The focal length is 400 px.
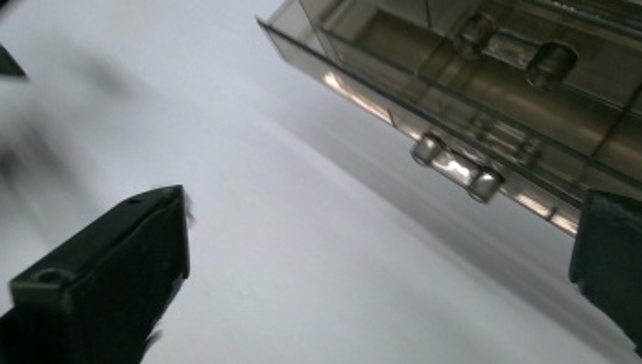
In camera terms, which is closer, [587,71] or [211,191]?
[587,71]

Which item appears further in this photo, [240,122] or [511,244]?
[240,122]

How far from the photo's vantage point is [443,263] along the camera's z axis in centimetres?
18.8

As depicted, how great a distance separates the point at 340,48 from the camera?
22.1 cm

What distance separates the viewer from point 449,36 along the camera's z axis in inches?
5.72

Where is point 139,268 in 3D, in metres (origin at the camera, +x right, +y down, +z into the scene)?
(-0.032, 0.015, 0.073)

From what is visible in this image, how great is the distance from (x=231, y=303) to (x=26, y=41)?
353 mm

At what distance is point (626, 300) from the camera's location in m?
0.072

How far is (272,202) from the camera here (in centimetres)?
23.2

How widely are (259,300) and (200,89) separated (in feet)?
0.506

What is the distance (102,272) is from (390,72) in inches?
7.20

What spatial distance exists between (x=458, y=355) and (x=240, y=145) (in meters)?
0.169

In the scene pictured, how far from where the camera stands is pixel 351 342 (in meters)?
0.191

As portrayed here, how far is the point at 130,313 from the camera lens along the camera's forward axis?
0.231 feet

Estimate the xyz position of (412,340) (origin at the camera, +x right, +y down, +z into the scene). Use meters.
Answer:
(0.042, 0.072, 0.182)

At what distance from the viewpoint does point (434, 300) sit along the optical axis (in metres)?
0.184

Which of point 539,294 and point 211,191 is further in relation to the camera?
point 211,191

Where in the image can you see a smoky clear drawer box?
(517, 48)
